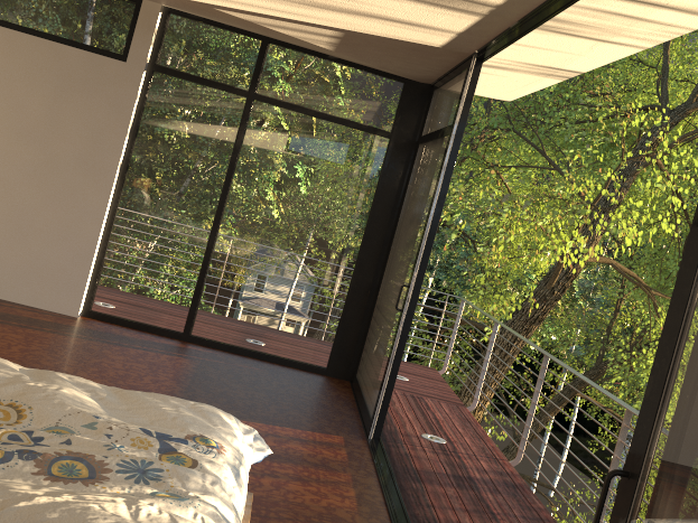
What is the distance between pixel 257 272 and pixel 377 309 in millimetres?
1053

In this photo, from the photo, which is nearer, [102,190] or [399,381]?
[102,190]

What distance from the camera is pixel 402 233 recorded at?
7.26 metres

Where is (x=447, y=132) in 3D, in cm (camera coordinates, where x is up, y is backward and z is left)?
(82, -628, -63)

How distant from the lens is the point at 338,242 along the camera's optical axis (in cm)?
801

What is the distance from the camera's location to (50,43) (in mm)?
7667

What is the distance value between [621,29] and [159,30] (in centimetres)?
418

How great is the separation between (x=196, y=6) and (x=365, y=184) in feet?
7.84

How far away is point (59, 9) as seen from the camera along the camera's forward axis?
7.73m

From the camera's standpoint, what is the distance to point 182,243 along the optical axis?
26.1 feet

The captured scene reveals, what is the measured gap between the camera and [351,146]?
795 cm

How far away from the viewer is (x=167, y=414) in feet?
10.6

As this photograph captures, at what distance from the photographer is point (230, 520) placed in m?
2.57

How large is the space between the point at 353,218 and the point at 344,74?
1153 mm

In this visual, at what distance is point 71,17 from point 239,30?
1249 millimetres

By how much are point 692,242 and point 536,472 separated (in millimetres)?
44631

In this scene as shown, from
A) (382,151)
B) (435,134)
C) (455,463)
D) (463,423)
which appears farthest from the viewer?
(382,151)

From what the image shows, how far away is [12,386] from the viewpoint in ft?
10.1

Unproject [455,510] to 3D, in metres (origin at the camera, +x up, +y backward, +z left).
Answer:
(-1.29, -5.12, -0.55)

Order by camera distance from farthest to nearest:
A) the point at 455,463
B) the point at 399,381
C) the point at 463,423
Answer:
the point at 399,381 > the point at 463,423 > the point at 455,463

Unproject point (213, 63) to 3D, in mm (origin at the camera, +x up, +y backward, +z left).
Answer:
(1548, -7851, 1047)

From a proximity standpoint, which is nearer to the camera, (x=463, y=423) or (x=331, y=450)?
(x=331, y=450)

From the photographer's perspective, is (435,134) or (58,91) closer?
(435,134)
